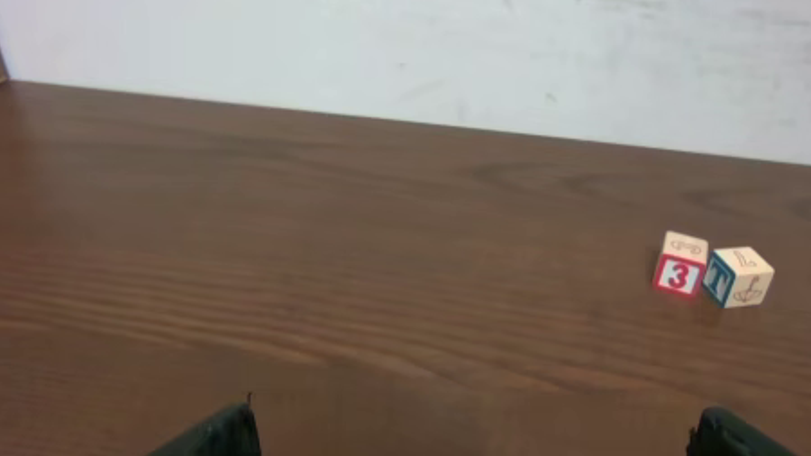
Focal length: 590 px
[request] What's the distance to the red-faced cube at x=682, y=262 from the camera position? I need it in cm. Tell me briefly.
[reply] About 38.5 cm.
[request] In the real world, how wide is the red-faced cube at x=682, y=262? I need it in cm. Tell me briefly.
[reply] Maybe 2.8 cm.
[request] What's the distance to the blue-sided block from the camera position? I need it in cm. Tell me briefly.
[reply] 38.7 cm.
